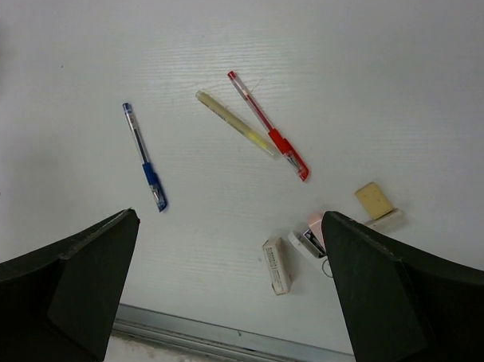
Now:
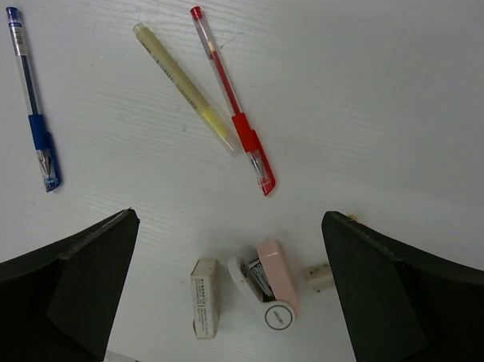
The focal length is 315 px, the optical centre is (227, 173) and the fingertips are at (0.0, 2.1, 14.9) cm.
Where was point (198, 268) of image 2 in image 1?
[267, 243]
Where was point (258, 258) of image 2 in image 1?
[309, 228]
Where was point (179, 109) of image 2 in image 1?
[233, 137]
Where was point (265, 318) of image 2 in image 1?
[323, 270]
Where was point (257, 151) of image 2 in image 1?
[290, 151]
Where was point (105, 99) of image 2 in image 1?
[186, 142]
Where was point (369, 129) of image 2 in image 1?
[369, 117]
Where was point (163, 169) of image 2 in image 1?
[230, 180]
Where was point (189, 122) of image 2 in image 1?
[241, 144]
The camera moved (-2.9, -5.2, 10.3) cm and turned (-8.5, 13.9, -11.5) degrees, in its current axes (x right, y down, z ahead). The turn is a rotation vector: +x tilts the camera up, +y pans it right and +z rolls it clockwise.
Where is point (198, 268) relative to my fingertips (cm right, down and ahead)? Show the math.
In image 1: (267, 243)
Lens distortion: small
Corrected for the turn = (267, 243) rotated by (8.5, -13.9, 11.5) degrees = (181, 194)
Shift in y = 194 − 268 = -74 px
Pixels from centre = 194 − 173 = 21 px
Depth = (focal length × move down − pixels from centre × move ahead) ÷ shift = (315 × (-5.2) − 21 × 10.3) ÷ (-74) = (-1638 − 216.3) ÷ (-74) = -1854.3 ÷ (-74) = 25.1 cm
Right of the camera = (x − centre x) × depth ÷ focal length = (198 − 227) × 25.1 ÷ 315 = -2.3 cm
Down from the camera = (y − centre y) × depth ÷ focal length = (268 − 173) × 25.1 ÷ 315 = 7.6 cm
Offset = (right, down, depth) − fingertips = (-2.3, 7.6, 25.1) − (0.0, 2.1, 14.9) = (-2.3, 5.5, 10.2) cm
Between the fingers? no
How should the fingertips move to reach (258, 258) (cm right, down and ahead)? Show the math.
In image 1: (309, 228)
Lens distortion: small
Corrected for the turn = (309, 228) rotated by (8.5, -13.9, 11.5) degrees = (223, 187)
Shift in y = 187 − 258 = -71 px
Pixels from centre = 187 − 173 = 14 px
Depth = (focal length × move down − pixels from centre × move ahead) ÷ shift = (315 × (-5.2) − 14 × 10.3) ÷ (-71) = (-1638 − 144.2) ÷ (-71) = -1782.2 ÷ (-71) = 25.1 cm
Right of the camera = (x − centre x) × depth ÷ focal length = (258 − 227) × 25.1 ÷ 315 = 2.5 cm
Down from the camera = (y − centre y) × depth ÷ focal length = (258 − 173) × 25.1 ÷ 315 = 6.8 cm
Offset = (right, down, depth) − fingertips = (2.5, 6.8, 25.1) − (0.0, 2.1, 14.9) = (2.5, 4.7, 10.2) cm
Between the fingers? no
